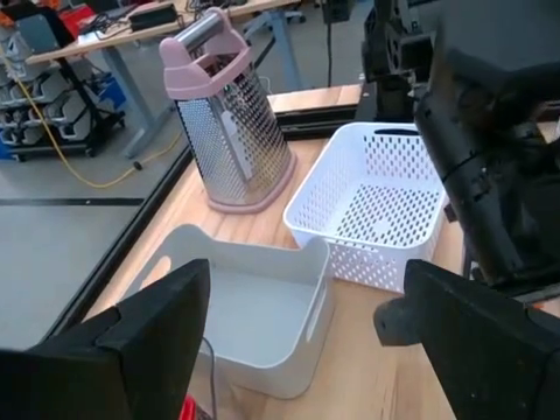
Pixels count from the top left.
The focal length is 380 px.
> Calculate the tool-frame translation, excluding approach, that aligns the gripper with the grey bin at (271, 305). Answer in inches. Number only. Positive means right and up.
-0.7, -7.3
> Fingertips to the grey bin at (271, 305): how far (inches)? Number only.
12.7
